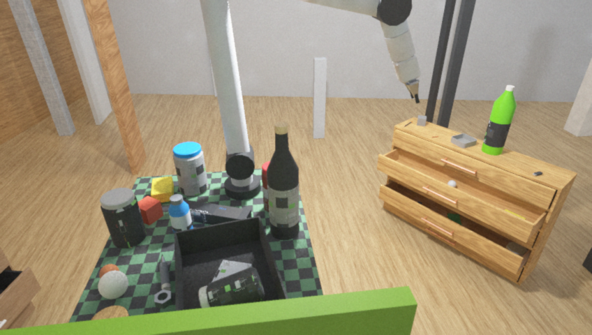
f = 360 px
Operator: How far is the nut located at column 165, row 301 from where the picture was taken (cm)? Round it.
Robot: The nut located at column 165, row 301 sits about 74 centimetres away.
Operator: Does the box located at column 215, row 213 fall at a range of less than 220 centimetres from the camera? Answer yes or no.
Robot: yes
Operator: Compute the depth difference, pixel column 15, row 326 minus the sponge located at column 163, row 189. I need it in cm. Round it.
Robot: Looks like 46 centimetres.
